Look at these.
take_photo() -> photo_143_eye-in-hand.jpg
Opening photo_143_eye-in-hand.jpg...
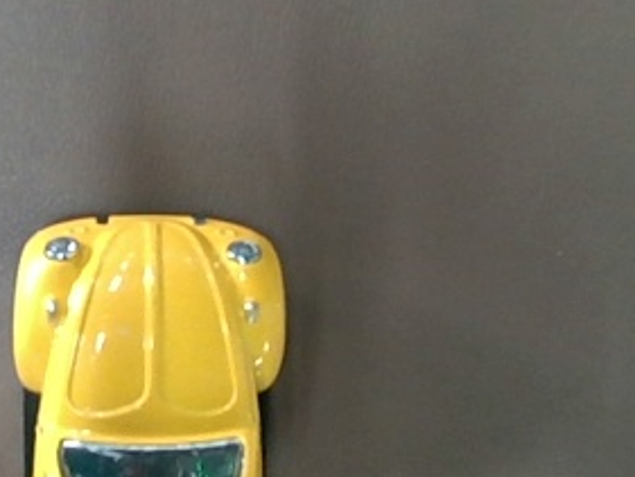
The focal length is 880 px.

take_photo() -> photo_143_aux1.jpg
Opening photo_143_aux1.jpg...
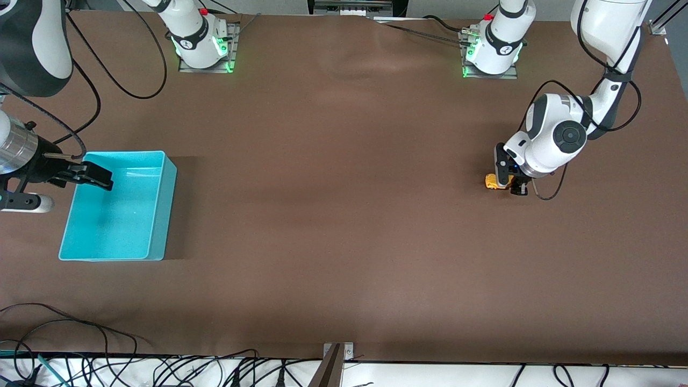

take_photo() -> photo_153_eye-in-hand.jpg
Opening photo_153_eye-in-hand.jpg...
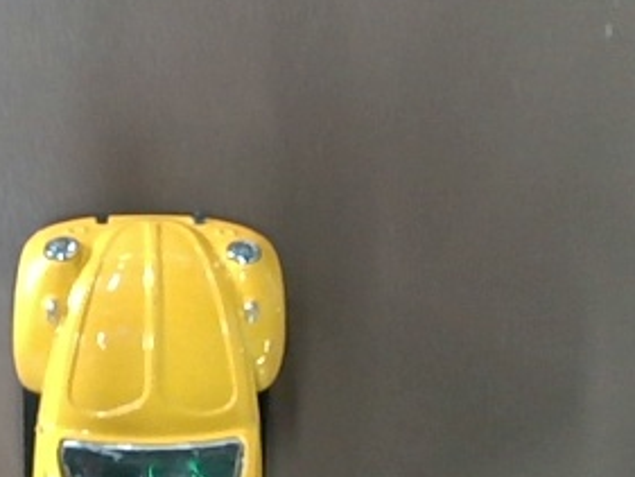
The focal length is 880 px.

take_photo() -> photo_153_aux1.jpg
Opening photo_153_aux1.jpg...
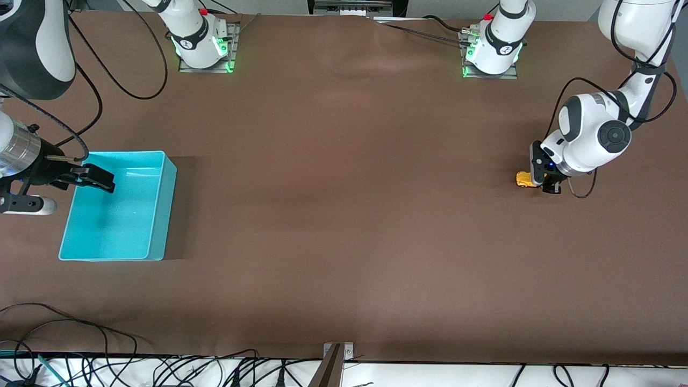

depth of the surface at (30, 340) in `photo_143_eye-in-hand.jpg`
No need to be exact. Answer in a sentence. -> The surface at (30, 340) in `photo_143_eye-in-hand.jpg` sits 0.14 m from the camera.
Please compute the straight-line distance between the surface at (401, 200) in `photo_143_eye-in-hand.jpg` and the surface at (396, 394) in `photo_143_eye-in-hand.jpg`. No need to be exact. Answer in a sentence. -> The 3D distance between the surface at (401, 200) in `photo_143_eye-in-hand.jpg` and the surface at (396, 394) in `photo_143_eye-in-hand.jpg` comes to 0.04 m.
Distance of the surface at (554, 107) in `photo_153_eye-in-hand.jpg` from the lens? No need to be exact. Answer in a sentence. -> From where the picture was taken, the surface at (554, 107) in `photo_153_eye-in-hand.jpg` is about 0.17 m away.
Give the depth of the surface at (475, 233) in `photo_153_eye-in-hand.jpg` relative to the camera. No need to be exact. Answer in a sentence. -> The distance between the lens and the surface at (475, 233) in `photo_153_eye-in-hand.jpg` is 0.17 m.
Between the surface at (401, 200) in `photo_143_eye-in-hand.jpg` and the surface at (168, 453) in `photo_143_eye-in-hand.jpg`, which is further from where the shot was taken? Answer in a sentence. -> Out of the surface at (168, 453) in `photo_143_eye-in-hand.jpg` and the surface at (401, 200) in `photo_143_eye-in-hand.jpg`, the one further from the camera is the surface at (401, 200) in `photo_143_eye-in-hand.jpg`.
